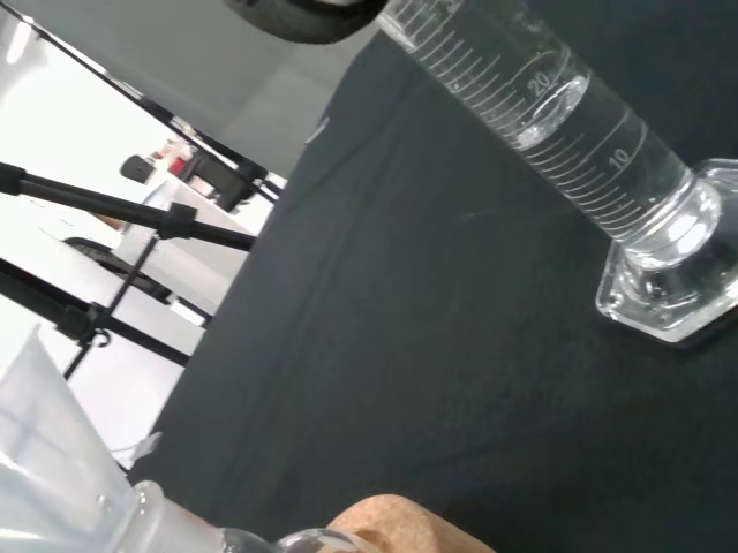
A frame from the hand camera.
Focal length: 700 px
Operator: What's the distance from my viewpoint to the spot at pixel [120, 377] (centimeters)? No need to be exact. Write numbers in words.
Robot: Two hundred centimetres
Operator: Of the two, the spot at pixel [96, 434] and the spot at pixel [324, 519], which one is farther back?
Robot: The spot at pixel [324, 519]
Operator: Determine whether the spot at pixel [25, 50] is located at a distance greater than 300 centimetres from the camera.
Robot: Yes
Operator: How far does the spot at pixel [98, 456] lie from the point of view of this shot (centimeters)? No need to be exact. Write numbers in words.
Robot: Fifteen centimetres
Operator: does the spot at pixel [247, 244] sit closer to the lens than the spot at pixel [620, 232] does
Robot: No
Operator: How far is it from the spot at pixel [98, 456] over to the spot at pixel [247, 244] (centimeters)? No need to be exact. Write numbers in words.
Robot: Sixty-four centimetres
Operator: I'd like to know the distance between the spot at pixel [120, 377] and the spot at pixel [324, 519]. Report lengths in centimeters. No need to be exact. Write numbers in words.
Robot: One hundred eighty-six centimetres
